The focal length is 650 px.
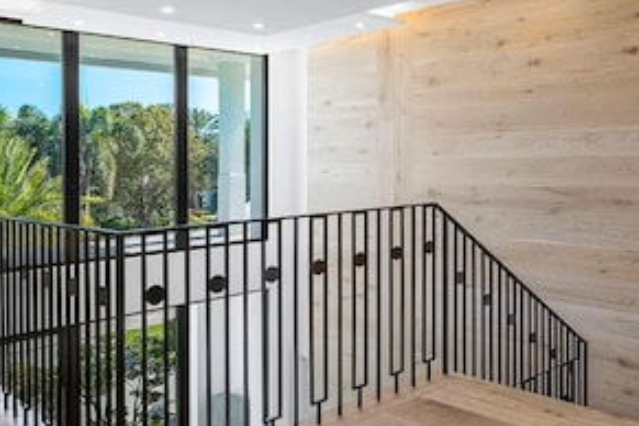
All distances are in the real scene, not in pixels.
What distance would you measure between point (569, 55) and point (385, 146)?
231 centimetres

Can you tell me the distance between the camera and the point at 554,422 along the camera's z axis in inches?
118

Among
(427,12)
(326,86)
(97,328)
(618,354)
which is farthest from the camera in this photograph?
(326,86)

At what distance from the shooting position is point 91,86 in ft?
22.5

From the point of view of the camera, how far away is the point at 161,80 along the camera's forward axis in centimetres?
744

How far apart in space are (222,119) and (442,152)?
9.64ft

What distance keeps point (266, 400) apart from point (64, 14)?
442cm

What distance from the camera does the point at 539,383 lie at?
5965mm

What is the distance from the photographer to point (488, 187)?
20.8ft

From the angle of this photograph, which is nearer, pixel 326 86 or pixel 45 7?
pixel 45 7

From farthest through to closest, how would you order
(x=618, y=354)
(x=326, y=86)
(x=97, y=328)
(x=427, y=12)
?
(x=326, y=86) > (x=427, y=12) > (x=618, y=354) > (x=97, y=328)

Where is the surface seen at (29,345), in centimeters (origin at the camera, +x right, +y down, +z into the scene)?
(-145, 66, 329)

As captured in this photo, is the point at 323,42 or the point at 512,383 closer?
the point at 512,383

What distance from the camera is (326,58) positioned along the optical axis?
7943 millimetres

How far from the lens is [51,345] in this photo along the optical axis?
9.90 ft

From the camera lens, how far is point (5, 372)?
334cm

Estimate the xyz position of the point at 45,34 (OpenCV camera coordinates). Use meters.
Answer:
(-2.83, -1.86, 6.55)

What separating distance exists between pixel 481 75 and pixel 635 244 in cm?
212

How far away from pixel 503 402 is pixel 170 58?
5.67 metres

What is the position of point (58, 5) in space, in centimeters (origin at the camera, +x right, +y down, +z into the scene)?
(-226, -180, 547)

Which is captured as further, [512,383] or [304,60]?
[304,60]

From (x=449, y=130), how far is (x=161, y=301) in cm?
460

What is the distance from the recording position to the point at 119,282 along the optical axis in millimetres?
2327
